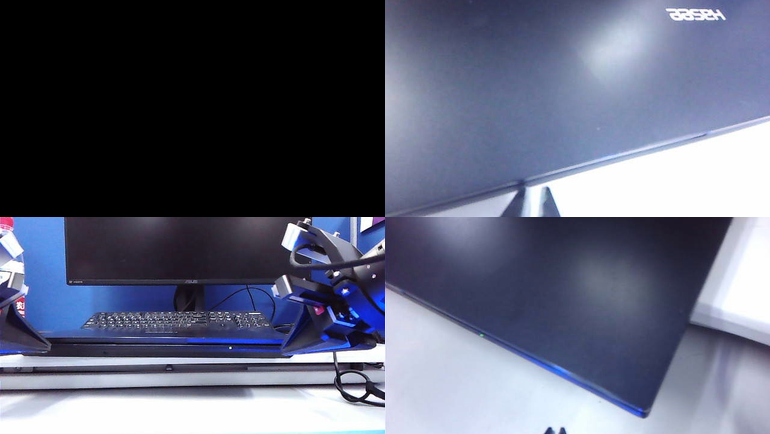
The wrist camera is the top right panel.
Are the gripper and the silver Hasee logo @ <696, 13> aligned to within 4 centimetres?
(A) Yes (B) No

(B) No

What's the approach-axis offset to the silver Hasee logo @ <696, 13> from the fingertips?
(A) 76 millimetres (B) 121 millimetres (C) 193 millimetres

(B) 121 millimetres

